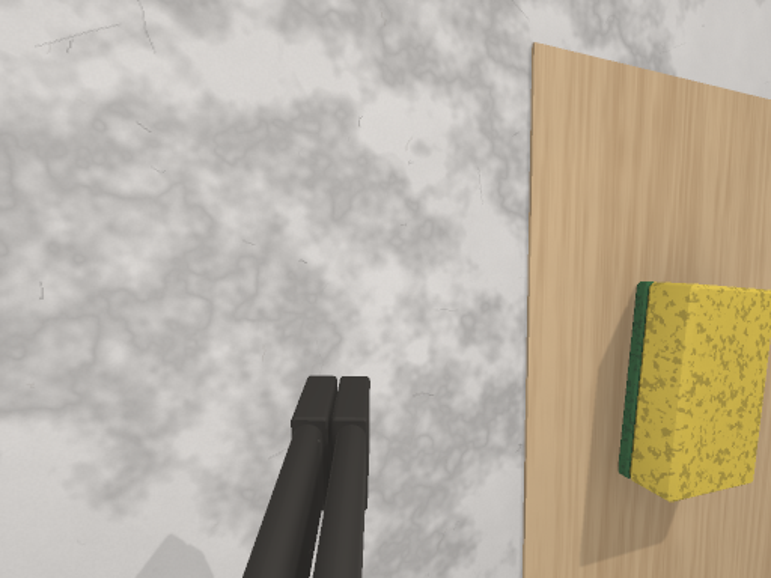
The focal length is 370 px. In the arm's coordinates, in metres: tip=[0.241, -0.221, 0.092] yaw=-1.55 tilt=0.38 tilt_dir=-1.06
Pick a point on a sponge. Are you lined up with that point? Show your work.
Sponge: pixel (694, 387)
Spot straight below the gripper: (315, 377)
Error right in the picture ≈ 0.172 m
Error up in the picture ≈ -0.013 m
Picture right, in the arm's axes = (cos(yaw), sin(yaw)) = (cos(-1.55), sin(-1.55)) = (0.021, -1.000)
Picture up, in the arm's axes = (-sin(yaw), cos(yaw)) = (1.000, 0.021)
Move = error right × picture right + error up × picture up = 0.172 × (0.021, -1.000) + (-0.013) × (1.000, 0.021) = (-0.009, -0.172) m
Target = tip + move = (0.241, -0.221) + (-0.009, -0.172) = (0.232, -0.393) m
Distance to move = √((-0.009)² + (-0.172)²) = 0.172 m
Lined up (within 0.02 m)? 0.172 ≥ 0.02, so no
